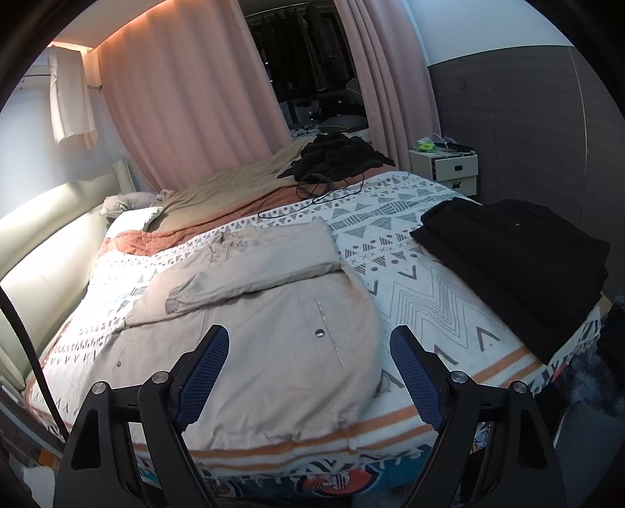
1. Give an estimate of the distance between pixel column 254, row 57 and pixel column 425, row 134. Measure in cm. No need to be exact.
Approximately 150 cm.
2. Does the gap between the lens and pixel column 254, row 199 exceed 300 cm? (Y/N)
N
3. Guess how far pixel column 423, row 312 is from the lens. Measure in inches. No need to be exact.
It's roughly 14 in from the lens.
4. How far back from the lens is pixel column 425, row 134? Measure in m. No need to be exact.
About 1.74 m from the camera.
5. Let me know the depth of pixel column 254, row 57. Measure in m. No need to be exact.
The depth is 1.32 m.
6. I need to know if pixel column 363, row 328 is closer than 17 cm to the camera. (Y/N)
N
